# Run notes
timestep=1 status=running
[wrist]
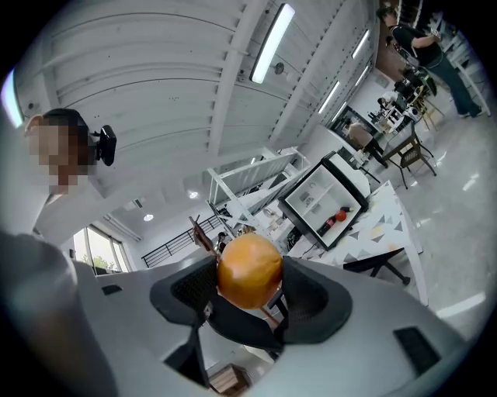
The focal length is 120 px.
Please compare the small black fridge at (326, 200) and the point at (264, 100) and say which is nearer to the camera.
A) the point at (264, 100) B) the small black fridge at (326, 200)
B) the small black fridge at (326, 200)
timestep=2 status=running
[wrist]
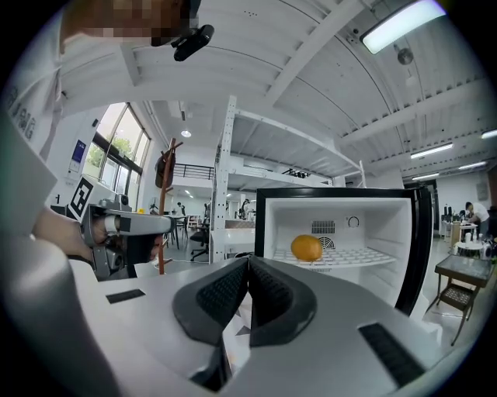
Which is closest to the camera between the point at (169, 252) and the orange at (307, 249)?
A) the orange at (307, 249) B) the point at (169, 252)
A) the orange at (307, 249)
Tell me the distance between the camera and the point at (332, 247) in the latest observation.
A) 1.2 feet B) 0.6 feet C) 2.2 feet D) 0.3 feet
A) 1.2 feet
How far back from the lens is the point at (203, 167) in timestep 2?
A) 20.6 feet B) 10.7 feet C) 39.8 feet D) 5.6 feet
A) 20.6 feet
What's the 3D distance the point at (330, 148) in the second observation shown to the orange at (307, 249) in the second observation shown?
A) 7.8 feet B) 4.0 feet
B) 4.0 feet
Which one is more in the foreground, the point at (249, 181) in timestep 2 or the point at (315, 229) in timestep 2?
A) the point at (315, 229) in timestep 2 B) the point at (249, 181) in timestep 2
A) the point at (315, 229) in timestep 2
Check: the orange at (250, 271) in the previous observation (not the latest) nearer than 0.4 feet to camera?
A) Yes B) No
A) Yes
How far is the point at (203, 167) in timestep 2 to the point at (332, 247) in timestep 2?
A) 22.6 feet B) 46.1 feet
A) 22.6 feet
